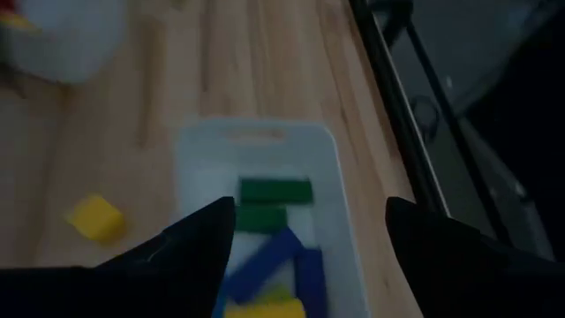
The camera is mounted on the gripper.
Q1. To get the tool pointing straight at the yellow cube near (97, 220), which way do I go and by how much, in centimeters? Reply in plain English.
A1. 16.8 cm to the left and 7.5 cm down, then it's aligned.

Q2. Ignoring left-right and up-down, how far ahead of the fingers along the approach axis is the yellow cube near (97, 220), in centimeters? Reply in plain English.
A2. About 10.9 cm, forward only.

